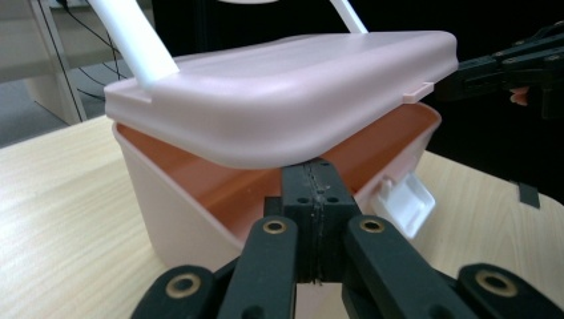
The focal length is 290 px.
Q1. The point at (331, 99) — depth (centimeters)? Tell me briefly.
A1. The depth of the point at (331, 99) is 10.5 cm.

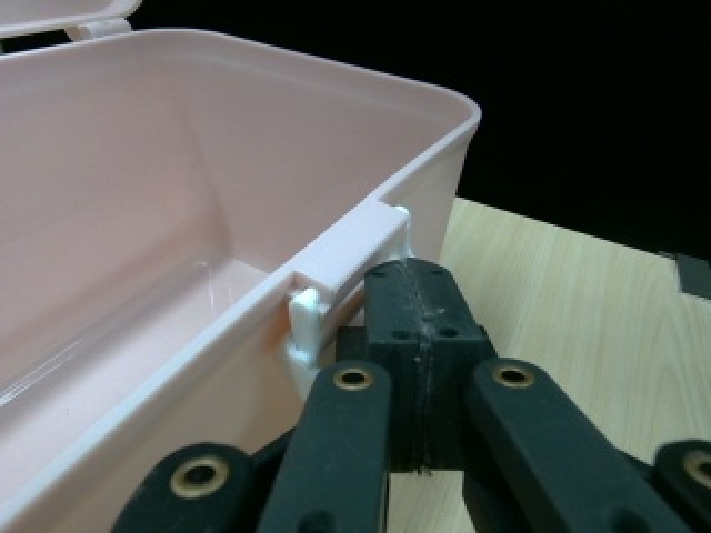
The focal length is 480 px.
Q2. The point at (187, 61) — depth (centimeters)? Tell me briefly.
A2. The depth of the point at (187, 61) is 23.7 cm.

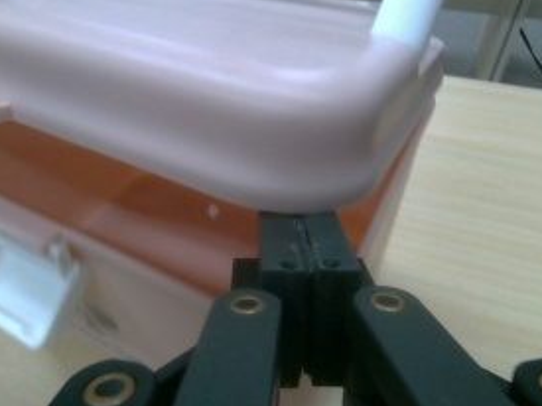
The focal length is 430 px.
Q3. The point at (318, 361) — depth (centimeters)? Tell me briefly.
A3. The depth of the point at (318, 361) is 7.9 cm.

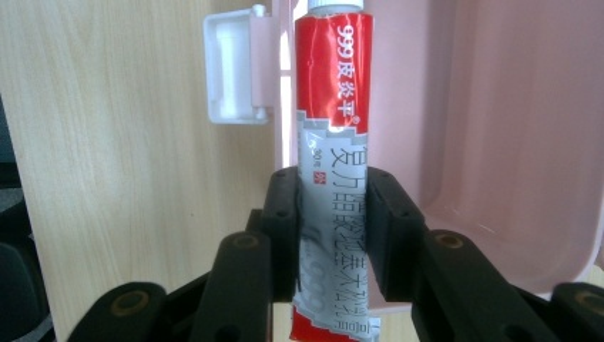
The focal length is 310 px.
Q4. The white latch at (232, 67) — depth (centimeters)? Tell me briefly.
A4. The depth of the white latch at (232, 67) is 13.2 cm.

